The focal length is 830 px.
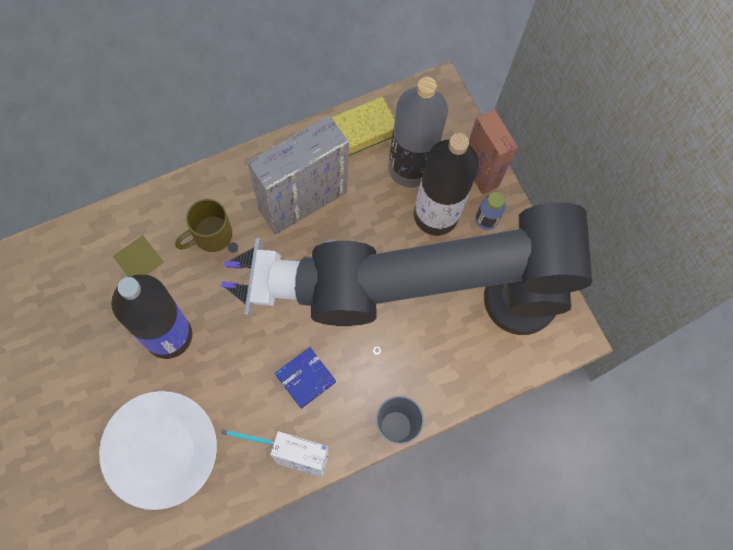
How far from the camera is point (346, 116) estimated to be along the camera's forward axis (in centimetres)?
162.2

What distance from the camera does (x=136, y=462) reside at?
1.445 metres

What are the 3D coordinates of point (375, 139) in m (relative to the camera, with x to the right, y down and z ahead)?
(0.018, -0.264, 1.621)

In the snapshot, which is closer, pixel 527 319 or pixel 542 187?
pixel 527 319

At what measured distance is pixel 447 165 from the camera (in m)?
1.346

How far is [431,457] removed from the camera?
2155mm

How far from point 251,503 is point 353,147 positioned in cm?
68.7

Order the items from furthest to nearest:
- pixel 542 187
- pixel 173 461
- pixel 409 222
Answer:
pixel 542 187 > pixel 409 222 > pixel 173 461

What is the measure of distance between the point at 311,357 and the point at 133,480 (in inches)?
14.61

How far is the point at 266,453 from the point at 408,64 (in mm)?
1432

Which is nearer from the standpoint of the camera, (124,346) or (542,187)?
(124,346)

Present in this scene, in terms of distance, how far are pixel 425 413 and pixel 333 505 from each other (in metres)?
0.729

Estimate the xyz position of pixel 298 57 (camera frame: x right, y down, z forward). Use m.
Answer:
(-0.204, -0.651, 2.492)

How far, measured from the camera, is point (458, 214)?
152.3 centimetres

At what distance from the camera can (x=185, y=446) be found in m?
1.456

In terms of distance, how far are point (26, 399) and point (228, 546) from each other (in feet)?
2.607

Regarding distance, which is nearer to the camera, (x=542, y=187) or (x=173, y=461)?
(x=173, y=461)

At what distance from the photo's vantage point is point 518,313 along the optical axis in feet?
4.715

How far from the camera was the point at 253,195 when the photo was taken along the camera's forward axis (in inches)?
63.21

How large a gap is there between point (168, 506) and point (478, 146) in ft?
2.744

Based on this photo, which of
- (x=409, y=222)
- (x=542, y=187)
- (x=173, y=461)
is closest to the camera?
(x=173, y=461)

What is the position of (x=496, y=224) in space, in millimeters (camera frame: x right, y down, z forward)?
(248, -97, 1588)

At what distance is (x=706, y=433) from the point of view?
2.201 metres
